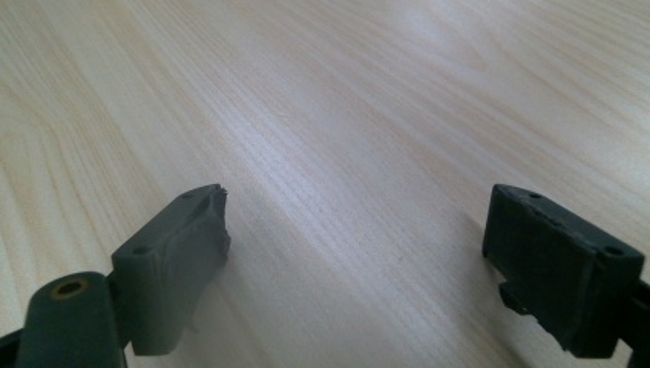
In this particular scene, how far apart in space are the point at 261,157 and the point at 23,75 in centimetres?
11.3

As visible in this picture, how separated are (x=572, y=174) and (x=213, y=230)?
121mm

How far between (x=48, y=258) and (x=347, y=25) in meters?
0.147

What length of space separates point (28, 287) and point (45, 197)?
0.102 feet

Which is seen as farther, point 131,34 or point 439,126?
point 131,34

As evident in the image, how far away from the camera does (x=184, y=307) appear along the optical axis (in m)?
0.069

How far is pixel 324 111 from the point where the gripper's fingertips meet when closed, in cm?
4.0

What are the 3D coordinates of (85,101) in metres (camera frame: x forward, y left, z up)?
(0.133, 0.097, 0.033)

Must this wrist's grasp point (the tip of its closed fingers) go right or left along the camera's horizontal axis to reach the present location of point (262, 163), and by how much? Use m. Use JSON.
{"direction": "left", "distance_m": 0.031}

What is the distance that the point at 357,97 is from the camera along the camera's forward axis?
0.134 metres

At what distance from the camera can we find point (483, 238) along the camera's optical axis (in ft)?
0.344

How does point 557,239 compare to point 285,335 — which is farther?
point 285,335

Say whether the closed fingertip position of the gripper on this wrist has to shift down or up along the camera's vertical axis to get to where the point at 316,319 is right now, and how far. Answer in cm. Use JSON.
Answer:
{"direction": "down", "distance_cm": 3.2}

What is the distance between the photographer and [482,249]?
0.340ft

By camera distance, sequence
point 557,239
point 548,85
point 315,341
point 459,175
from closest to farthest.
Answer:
point 557,239 → point 315,341 → point 459,175 → point 548,85

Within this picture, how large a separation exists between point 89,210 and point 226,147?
4.9 cm

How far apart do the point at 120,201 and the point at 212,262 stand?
0.051m

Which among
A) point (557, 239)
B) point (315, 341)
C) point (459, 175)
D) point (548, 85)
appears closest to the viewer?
point (557, 239)

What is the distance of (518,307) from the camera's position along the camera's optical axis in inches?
3.58

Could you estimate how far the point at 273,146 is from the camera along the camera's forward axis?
4.82 inches

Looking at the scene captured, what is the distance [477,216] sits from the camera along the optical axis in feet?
0.357

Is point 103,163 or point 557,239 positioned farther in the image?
point 103,163

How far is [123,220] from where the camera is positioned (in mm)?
109

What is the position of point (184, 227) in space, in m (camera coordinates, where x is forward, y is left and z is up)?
(0.068, 0.028, -0.009)

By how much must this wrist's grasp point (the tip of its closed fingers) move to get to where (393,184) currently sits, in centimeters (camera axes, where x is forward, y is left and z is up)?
(0.2, -1.5, 0.6)

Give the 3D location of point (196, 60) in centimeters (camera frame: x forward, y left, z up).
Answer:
(14.4, 5.5, 5.3)

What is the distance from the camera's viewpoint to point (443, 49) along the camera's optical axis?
0.483ft
